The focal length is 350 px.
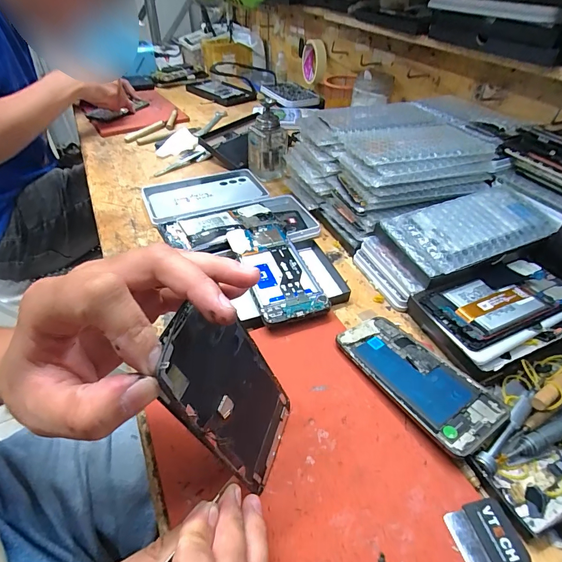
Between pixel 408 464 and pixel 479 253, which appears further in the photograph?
pixel 479 253

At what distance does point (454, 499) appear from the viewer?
25.4 centimetres

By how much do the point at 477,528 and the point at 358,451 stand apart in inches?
3.43

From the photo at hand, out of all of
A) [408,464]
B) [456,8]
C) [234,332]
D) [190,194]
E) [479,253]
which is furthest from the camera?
[190,194]

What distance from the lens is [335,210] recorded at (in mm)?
471

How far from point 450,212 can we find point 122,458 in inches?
17.46

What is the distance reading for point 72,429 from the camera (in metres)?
0.152

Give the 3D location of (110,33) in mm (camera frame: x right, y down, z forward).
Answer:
(-375, -545, 765)

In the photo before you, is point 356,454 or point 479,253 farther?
point 479,253

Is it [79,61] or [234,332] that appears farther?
[79,61]

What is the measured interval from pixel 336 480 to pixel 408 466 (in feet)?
0.185

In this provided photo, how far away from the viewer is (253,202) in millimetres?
520

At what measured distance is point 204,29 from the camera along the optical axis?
1022mm

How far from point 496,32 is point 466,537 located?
486 millimetres

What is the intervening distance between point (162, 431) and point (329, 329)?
0.180 metres

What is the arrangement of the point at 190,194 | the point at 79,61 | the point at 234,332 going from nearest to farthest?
the point at 234,332 → the point at 190,194 → the point at 79,61

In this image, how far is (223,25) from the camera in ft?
3.432

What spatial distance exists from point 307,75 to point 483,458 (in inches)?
34.94

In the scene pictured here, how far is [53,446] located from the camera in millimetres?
372

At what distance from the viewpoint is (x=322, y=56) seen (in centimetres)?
80.5

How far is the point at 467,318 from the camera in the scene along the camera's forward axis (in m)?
0.334

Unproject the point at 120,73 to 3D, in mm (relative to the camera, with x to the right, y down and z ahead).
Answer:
(-390, -505, 848)

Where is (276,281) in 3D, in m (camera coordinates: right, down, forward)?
(-0.005, 0.000, 0.389)
